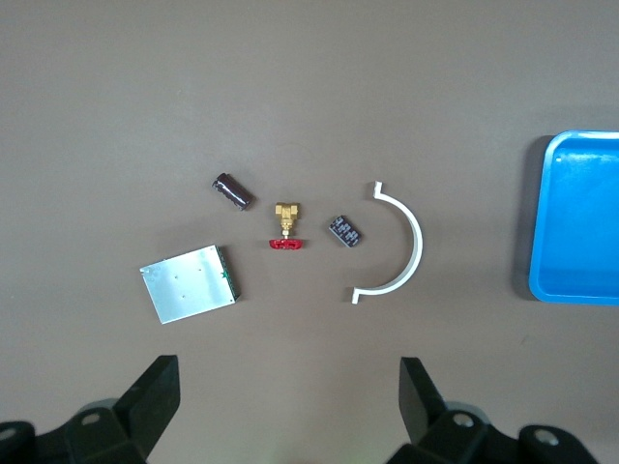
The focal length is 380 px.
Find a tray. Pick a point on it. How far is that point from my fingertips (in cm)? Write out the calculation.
Where the fingertips would meet: at (289, 377), depth ≈ 16.4 cm
Tray: at (581, 222), depth ≈ 59.3 cm
Forward = object depth - fingertip depth = 59.3 - 16.4 = 42.9 cm
Right of the fingertips ≈ 44.0 cm
Down from the fingertips ≈ -8.4 cm
Distance = √(forward² + right² + down²) = √(42.9² + 44.0² + (-8.4)²) = 62.0 cm
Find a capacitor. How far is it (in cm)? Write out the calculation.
Position in the image: (232, 190)
Edges: (217, 178), (249, 204)
Apparent span = √((249 - 217)² + (204 - 178)²) = 41 px
True span ≈ 6.5 cm
Depth = focal length × true span / apparent span = 380 × 6.5 / 41 = 60.2 cm
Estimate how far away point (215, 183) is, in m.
0.587
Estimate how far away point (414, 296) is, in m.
0.624
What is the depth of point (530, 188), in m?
0.590
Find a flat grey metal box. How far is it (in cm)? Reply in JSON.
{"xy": [190, 281], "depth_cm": 59.5}
